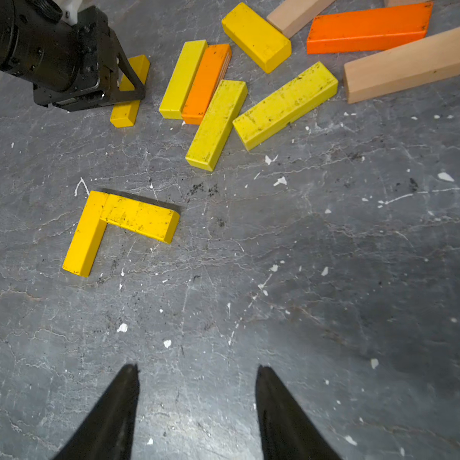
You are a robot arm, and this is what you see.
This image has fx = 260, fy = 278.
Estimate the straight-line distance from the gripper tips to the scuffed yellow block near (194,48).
around 322mm
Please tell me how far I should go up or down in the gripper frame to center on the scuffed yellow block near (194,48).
130mm up
